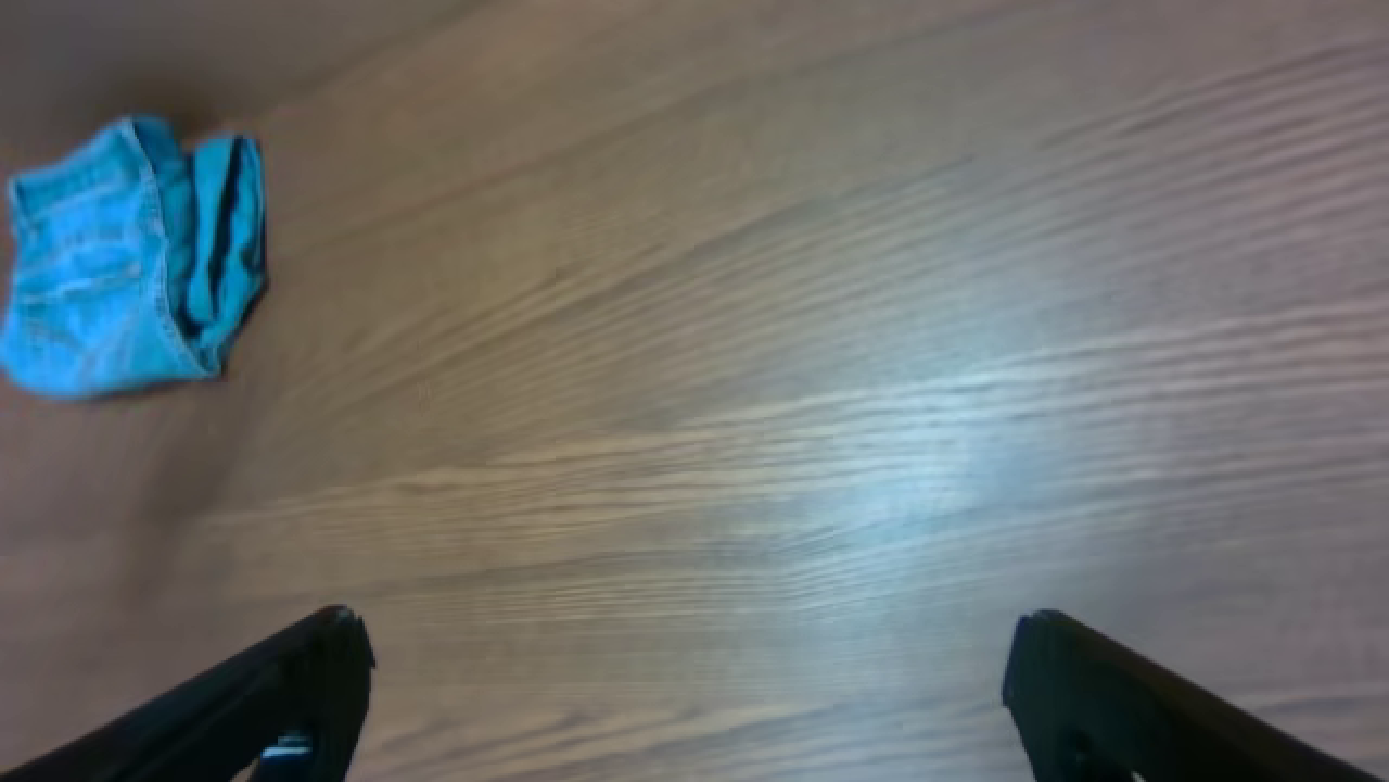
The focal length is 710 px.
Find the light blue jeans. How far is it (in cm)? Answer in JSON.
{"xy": [137, 218], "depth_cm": 59.6}
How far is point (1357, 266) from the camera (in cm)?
32.0
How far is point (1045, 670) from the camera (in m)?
0.087
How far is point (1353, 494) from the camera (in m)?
0.305
